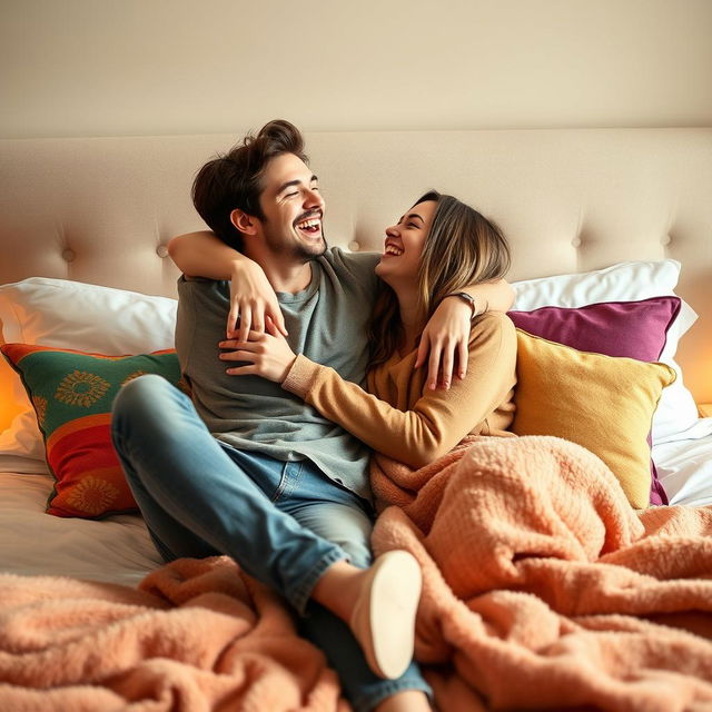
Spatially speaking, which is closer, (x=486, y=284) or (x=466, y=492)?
(x=466, y=492)

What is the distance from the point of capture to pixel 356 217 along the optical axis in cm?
203

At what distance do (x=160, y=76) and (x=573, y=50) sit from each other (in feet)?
3.81

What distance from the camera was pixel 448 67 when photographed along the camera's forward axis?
214 cm

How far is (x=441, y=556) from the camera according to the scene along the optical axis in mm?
1038

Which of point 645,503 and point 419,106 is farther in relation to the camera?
point 419,106

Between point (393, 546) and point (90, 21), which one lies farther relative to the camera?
point (90, 21)

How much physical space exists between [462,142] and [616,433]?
976 millimetres

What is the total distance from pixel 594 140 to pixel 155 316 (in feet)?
4.12

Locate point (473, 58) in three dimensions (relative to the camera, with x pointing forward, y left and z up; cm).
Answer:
(214, -33, 84)

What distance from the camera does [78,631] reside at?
0.91 m

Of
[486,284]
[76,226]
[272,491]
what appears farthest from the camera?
[76,226]

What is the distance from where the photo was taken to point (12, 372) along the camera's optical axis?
2.04m

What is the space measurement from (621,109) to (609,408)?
113 cm

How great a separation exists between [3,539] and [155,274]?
885 millimetres

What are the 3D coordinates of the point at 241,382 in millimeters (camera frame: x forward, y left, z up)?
(1403, 211, -48)

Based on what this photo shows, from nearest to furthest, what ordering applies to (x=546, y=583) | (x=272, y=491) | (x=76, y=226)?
(x=546, y=583) → (x=272, y=491) → (x=76, y=226)

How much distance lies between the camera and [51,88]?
209cm

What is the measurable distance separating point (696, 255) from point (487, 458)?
1311 millimetres

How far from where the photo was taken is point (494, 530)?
1.00 metres

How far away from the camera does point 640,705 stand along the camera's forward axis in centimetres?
73

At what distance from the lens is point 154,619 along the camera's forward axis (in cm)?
90

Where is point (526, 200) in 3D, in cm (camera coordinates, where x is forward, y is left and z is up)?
(203, -46, 42)
